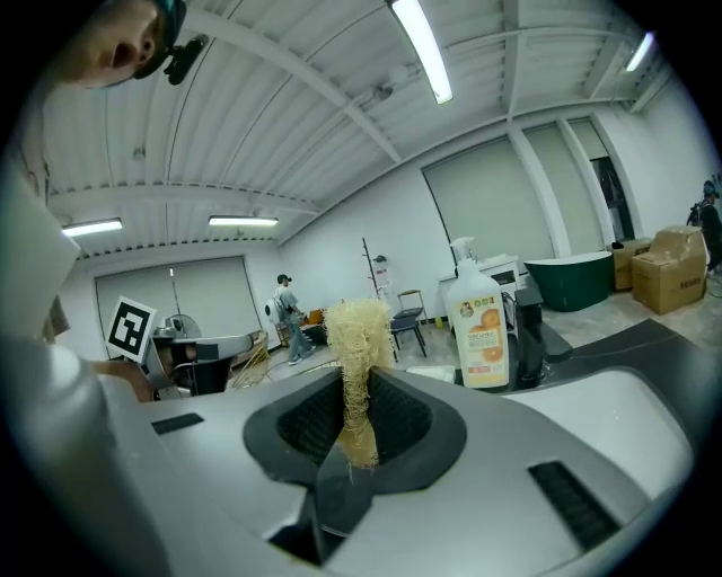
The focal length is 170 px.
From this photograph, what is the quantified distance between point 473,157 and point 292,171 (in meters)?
2.881

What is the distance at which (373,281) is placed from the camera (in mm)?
2823

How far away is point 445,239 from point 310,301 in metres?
3.280

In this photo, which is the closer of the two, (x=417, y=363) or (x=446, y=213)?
(x=417, y=363)

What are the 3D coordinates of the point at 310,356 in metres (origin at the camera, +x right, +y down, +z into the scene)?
(-0.902, 1.313, 2.913)

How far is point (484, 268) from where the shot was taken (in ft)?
6.080

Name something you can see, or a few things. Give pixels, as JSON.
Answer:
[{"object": "straw-coloured scrubber", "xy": [358, 338]}]

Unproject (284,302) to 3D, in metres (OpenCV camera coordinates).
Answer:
(-1.321, 0.310, 2.837)

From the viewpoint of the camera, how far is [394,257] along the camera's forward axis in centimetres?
297.8

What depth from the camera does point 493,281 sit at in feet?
0.849

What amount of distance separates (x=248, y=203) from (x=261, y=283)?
2.384 m

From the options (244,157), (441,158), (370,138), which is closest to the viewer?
(244,157)

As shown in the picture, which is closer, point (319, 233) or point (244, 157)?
point (244, 157)

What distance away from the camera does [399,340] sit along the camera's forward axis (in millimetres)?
2550

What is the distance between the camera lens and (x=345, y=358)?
0.098 m

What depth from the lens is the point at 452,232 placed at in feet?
8.131

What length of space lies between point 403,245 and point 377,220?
0.686m

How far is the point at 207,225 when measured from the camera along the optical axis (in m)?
2.556
